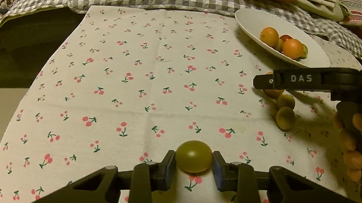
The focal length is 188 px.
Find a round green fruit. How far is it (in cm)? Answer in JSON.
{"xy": [194, 155], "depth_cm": 14.5}
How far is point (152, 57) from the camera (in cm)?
26.4
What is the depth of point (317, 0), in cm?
50.4
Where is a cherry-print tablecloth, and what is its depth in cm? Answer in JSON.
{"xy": [137, 83], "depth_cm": 22.7}
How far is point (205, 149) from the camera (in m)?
0.15
